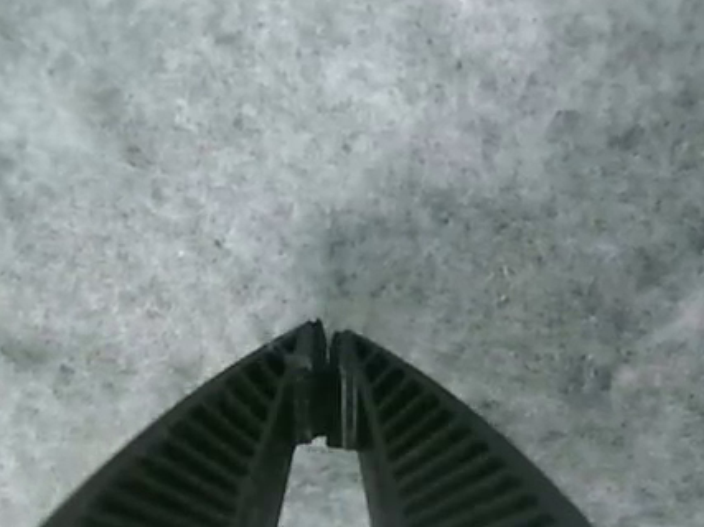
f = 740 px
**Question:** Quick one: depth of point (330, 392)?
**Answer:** ~11.9 centimetres

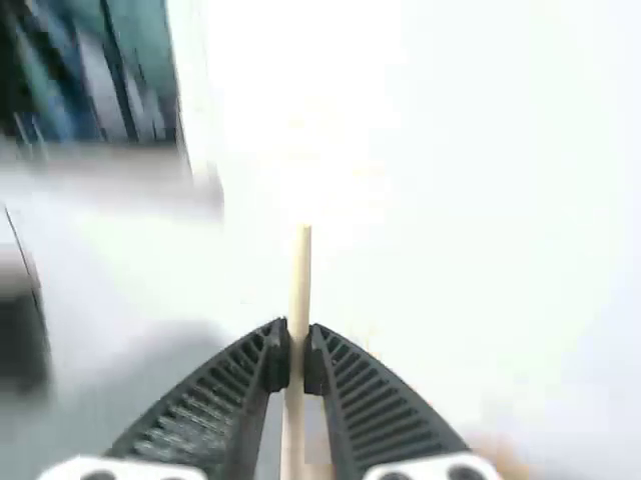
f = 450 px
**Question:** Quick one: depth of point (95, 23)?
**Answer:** ~73.2 centimetres

